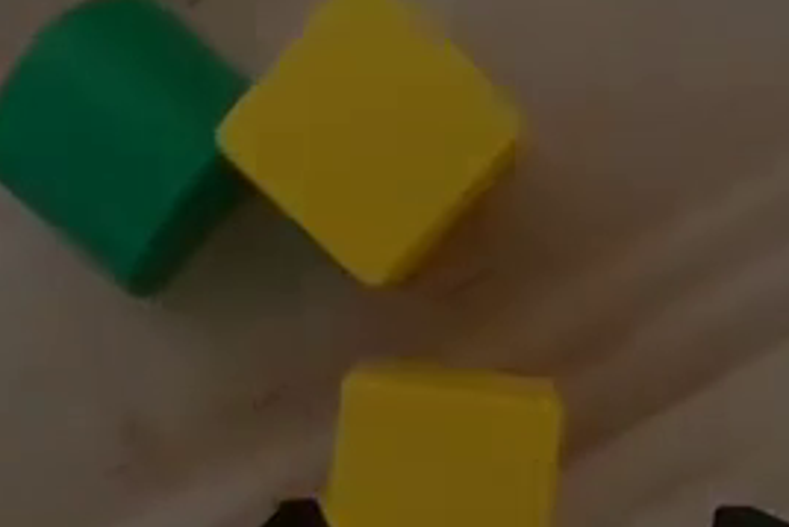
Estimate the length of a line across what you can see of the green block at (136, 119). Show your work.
Actual size: about 3.3 cm
Opposite edges: (47, 222), (204, 42)
Size in the image = sqrt((204 - 47)^2 + (222 - 42)^2) = 239 px
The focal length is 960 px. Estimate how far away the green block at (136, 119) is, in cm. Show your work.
Depth = focal length * actual size / size in the image = 960 * 3.3 / 239 = 13.3 cm
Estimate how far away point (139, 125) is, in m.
0.122
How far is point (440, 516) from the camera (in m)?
0.118
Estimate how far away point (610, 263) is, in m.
0.144
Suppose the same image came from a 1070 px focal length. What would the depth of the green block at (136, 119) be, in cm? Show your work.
Depth = focal length * actual size / size in the image = 1070 * 3.3 / 239 = 14.8 cm
